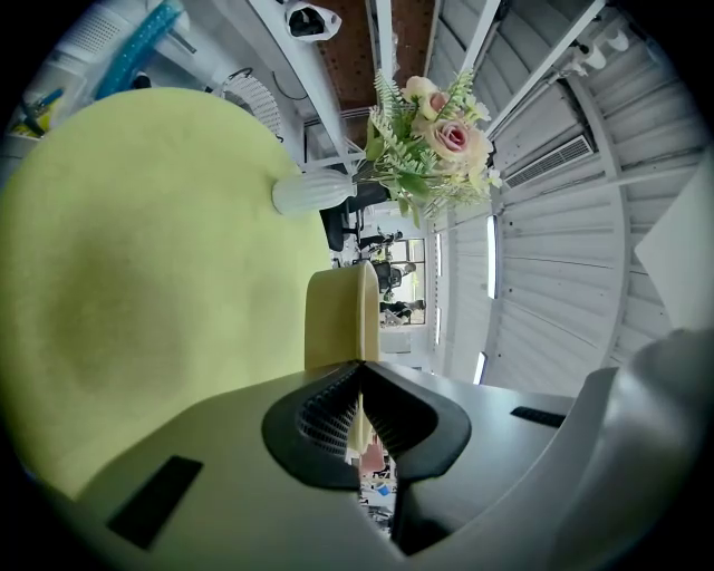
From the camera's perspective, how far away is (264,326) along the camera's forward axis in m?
0.23

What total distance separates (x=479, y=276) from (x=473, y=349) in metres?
1.70

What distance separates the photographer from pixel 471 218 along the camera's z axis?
3.37 metres

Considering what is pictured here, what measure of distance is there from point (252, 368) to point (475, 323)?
4.31 metres

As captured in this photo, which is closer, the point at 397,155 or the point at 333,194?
the point at 397,155

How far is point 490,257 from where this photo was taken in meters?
2.29

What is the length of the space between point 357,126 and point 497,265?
283.5cm

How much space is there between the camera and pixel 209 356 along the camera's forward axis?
0.425 feet

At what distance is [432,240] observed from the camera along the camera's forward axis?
189.31 inches

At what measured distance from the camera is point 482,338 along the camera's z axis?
2.90 meters

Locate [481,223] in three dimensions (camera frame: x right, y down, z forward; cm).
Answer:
(261.7, -126.6, 301.2)

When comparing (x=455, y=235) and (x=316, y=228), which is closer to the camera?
(x=316, y=228)

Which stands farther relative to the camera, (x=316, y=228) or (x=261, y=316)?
(x=316, y=228)

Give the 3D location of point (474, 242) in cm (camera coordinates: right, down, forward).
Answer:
(268.0, -93.5, 338.0)

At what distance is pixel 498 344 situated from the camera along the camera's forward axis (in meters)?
2.54

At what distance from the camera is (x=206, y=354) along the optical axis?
12.7 centimetres

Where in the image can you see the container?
[340,316]

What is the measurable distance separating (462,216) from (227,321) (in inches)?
194.41
